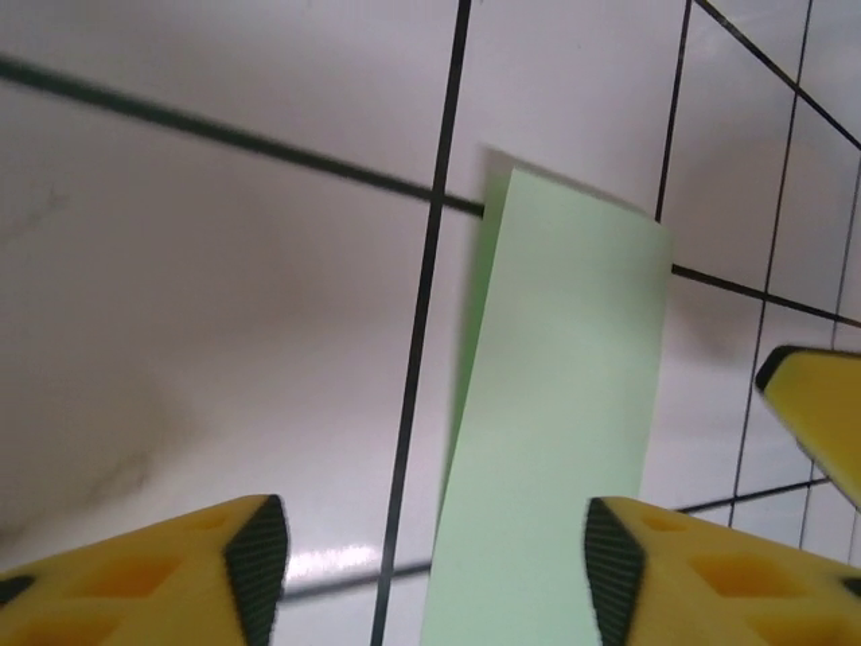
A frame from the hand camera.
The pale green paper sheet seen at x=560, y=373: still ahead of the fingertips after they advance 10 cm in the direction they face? no
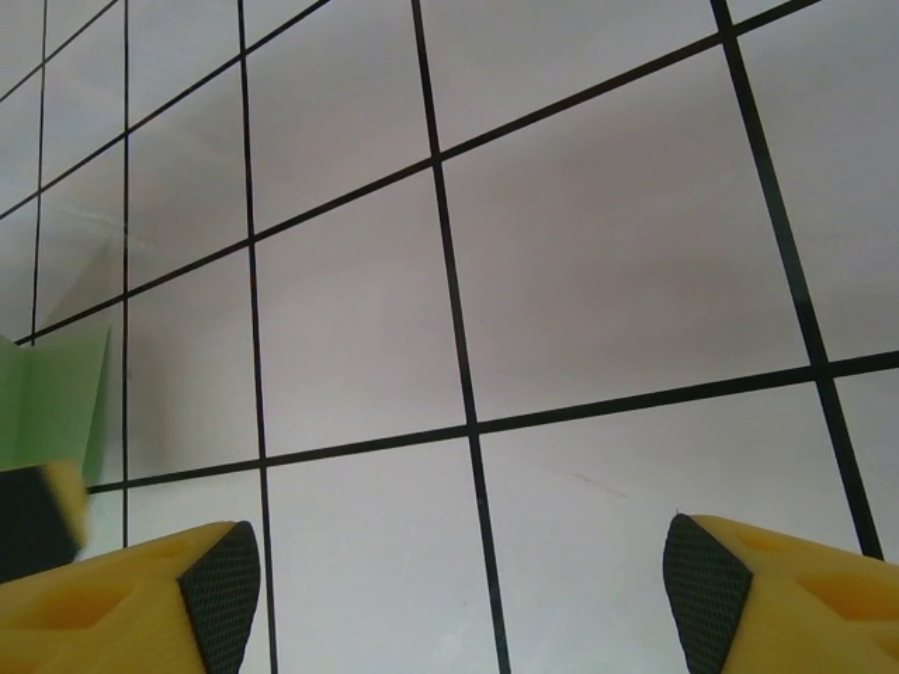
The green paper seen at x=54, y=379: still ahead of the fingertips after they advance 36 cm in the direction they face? no
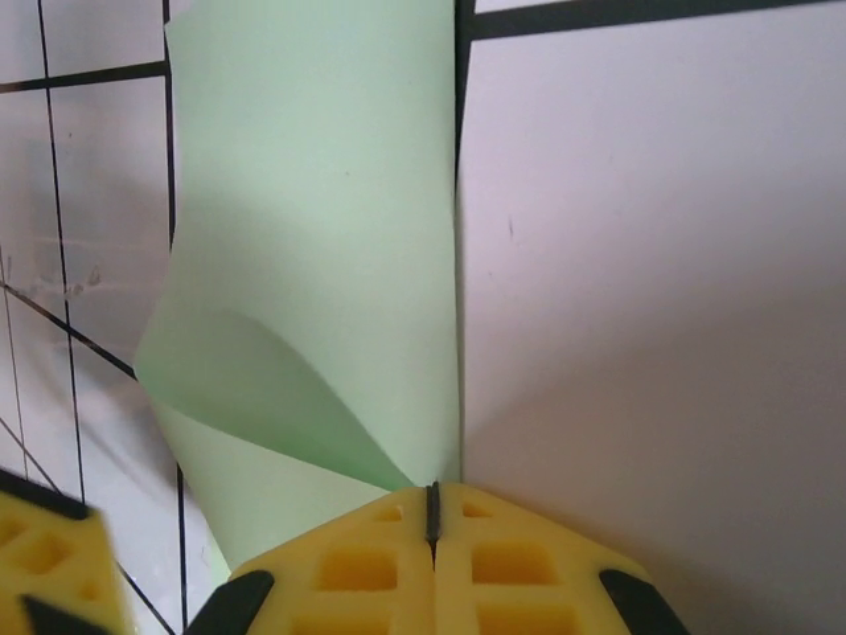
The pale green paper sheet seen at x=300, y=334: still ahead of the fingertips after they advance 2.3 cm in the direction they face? yes
